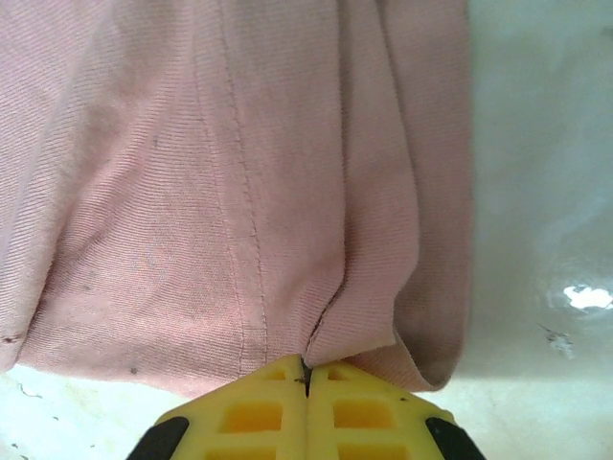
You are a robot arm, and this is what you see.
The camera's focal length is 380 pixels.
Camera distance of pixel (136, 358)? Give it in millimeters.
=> 122 millimeters
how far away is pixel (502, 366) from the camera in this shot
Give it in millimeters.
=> 87 millimeters
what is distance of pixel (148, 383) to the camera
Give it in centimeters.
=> 12.6 centimeters
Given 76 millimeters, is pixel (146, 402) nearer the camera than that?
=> no
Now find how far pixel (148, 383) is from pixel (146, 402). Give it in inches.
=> 0.7 inches
